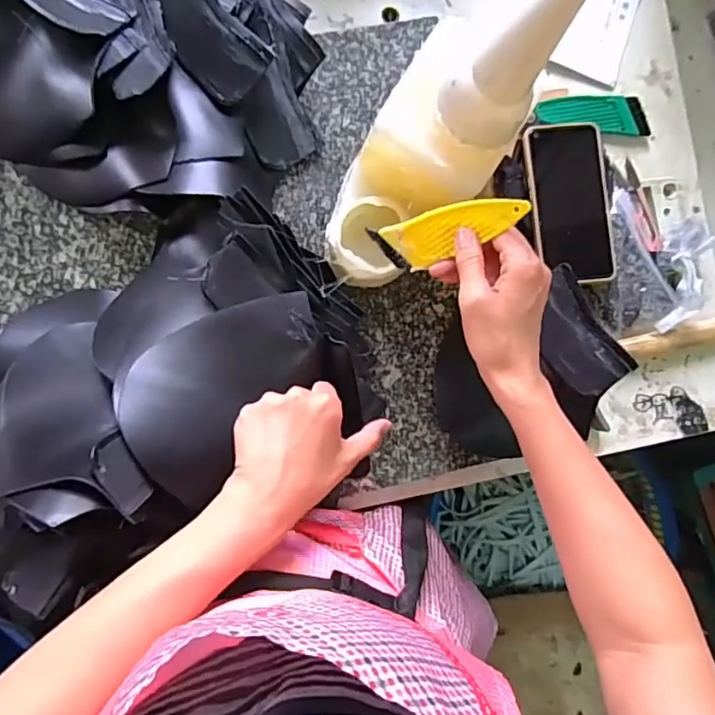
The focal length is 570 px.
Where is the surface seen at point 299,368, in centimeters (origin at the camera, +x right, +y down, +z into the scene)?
(-4.8, 0.9, 47.7)

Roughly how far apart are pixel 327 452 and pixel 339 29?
1.424ft

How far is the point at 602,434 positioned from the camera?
604mm

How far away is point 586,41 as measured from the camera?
2.029 ft

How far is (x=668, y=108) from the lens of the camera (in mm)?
625

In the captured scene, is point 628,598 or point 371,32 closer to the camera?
point 628,598

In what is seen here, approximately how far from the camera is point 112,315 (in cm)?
50.8

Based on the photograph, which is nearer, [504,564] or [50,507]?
[50,507]

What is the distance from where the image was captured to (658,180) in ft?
2.017

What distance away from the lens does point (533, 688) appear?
42.41 inches

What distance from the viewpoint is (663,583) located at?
1.235ft

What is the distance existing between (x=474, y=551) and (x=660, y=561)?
820mm

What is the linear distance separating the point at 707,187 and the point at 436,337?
38.9 cm

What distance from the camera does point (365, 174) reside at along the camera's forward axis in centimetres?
50.9

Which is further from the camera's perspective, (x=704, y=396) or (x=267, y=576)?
(x=704, y=396)

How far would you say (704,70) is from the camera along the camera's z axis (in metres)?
0.664

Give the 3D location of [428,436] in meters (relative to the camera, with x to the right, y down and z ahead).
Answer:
(0.070, 0.078, 0.565)

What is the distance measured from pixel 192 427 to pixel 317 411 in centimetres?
11.5

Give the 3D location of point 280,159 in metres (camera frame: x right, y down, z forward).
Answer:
(-0.074, -0.188, 0.545)

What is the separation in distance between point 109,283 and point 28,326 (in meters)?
0.078

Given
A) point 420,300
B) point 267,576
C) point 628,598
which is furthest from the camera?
point 420,300

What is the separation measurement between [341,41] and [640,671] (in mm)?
581

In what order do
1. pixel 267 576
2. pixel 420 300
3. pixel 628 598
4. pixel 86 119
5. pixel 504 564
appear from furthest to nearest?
pixel 504 564, pixel 420 300, pixel 86 119, pixel 267 576, pixel 628 598
